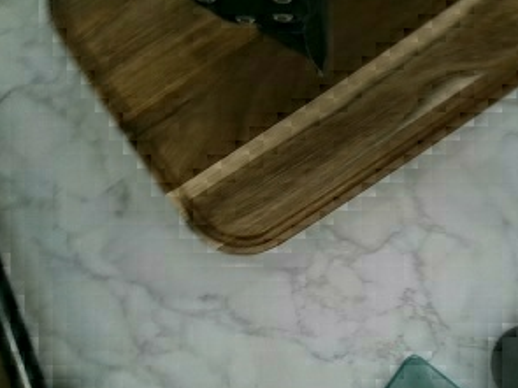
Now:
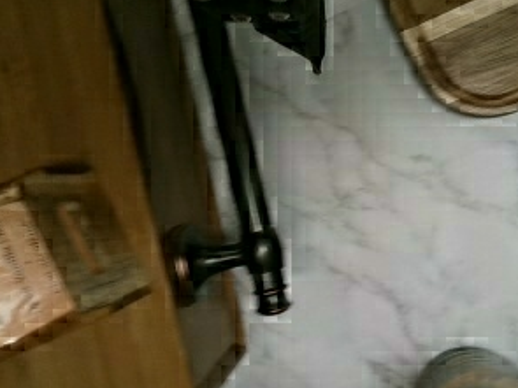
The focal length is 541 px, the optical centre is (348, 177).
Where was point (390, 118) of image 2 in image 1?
[174, 267]
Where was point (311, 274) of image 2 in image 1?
out of view
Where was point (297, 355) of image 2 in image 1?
out of view
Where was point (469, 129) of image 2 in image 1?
[244, 264]
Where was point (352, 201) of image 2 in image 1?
[151, 347]
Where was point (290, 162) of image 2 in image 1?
[91, 321]
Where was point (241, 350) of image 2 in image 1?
out of view
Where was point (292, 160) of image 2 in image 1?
[92, 319]
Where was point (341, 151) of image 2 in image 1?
[135, 304]
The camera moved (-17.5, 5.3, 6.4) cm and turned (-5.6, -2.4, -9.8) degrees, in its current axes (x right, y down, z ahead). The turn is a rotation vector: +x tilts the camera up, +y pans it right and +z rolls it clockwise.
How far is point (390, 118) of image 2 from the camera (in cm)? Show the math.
Same point in image 1: (174, 267)
Lens distortion: small
Without the rotation = (174, 267) rotated by (5.6, 2.4, 9.8) degrees = (192, 185)
Parallax in x = 192 - 390 = -198 px
Pixels from centre = 192 - 348 = -156 px
Depth = (focal length · move right - pixels from centre · move ahead) / parallax = (541 · (-17.5) - (-156) · 6.4) / (-198) = (-9467.5 - (-998.4)) / (-198) = -8469.1 / (-198) = 42.8 cm
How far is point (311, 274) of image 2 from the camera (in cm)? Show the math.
Same point in image 1: out of view, so can't triangulate
Depth ≈ 43.9 cm
